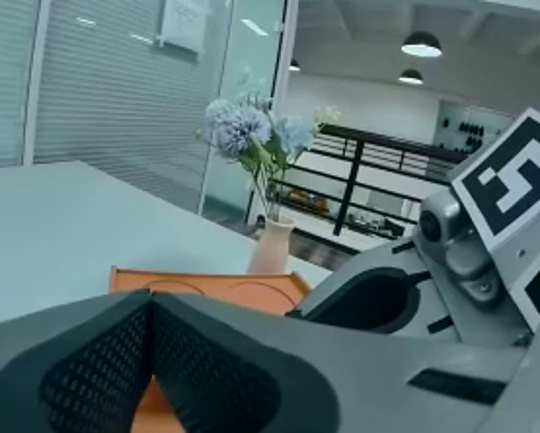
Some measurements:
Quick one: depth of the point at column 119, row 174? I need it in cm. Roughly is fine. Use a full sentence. The point at column 119, row 174 appears at a camera distance of 109cm.
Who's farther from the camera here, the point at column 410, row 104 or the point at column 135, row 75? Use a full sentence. Between the point at column 410, row 104 and the point at column 135, row 75, the object deeper in the scene is the point at column 410, row 104.
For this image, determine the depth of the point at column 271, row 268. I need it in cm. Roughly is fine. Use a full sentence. The z-distance from the camera to the point at column 271, row 268 is 47cm.
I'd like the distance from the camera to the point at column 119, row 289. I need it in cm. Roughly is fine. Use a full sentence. The range from the camera to the point at column 119, row 289 is 30cm.
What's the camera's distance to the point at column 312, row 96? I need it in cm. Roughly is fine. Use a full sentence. The depth of the point at column 312, row 96 is 515cm.
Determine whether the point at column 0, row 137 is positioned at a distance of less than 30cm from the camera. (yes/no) no
